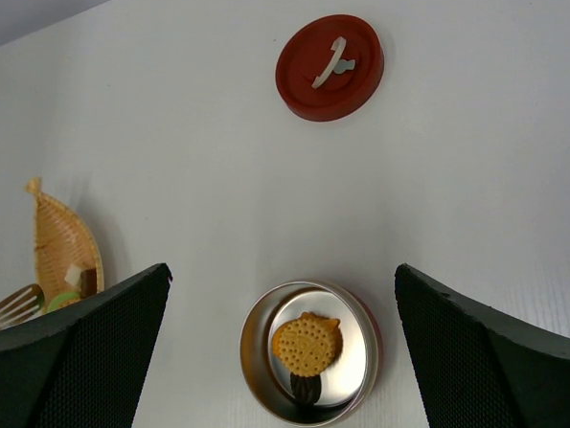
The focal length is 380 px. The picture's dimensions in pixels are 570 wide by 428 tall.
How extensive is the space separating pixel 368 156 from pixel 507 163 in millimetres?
120

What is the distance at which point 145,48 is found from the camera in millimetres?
548

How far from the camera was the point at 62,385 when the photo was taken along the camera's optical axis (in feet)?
0.26

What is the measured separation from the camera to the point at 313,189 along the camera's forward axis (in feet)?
1.25

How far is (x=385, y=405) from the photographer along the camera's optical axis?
1.008 feet

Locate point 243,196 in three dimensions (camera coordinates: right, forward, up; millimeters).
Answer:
(-45, 415, 19)

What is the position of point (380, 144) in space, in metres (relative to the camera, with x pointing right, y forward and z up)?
(0.093, 0.364, 0.068)

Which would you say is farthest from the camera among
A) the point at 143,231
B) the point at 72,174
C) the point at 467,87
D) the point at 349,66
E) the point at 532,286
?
the point at 72,174

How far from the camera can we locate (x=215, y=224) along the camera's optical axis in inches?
16.62

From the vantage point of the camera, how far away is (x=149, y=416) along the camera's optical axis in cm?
39.7

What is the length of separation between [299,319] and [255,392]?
0.07 meters

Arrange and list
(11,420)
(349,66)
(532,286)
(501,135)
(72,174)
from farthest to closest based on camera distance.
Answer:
1. (72,174)
2. (349,66)
3. (501,135)
4. (532,286)
5. (11,420)

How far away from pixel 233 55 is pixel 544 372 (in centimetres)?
48.0

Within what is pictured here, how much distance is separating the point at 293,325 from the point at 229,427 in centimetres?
13.2

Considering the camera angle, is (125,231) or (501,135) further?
(125,231)

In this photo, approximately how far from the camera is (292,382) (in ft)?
1.07

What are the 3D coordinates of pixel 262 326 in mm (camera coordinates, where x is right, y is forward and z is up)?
(-21, 340, -102)

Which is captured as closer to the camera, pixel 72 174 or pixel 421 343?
pixel 421 343

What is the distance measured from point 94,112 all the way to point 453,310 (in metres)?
0.59

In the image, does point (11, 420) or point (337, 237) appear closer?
point (11, 420)

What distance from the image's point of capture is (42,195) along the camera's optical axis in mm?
487

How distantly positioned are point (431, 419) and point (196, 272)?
33.6cm

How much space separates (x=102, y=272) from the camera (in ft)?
1.49
